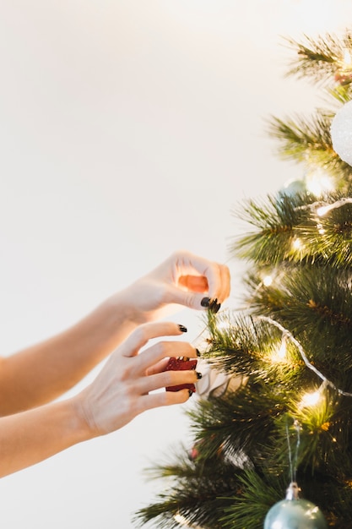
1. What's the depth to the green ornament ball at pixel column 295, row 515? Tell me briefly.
I'd say 0.978 metres.
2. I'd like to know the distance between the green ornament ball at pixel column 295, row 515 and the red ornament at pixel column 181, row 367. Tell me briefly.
Straight line: 0.292 metres.
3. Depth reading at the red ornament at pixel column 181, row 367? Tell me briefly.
That's 1.213 metres.
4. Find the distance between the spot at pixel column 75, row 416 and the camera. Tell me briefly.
Looks like 1.243 metres.
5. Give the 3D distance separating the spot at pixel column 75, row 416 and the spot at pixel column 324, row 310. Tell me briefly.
Straight line: 0.358 metres.
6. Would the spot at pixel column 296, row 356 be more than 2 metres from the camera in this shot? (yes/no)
no
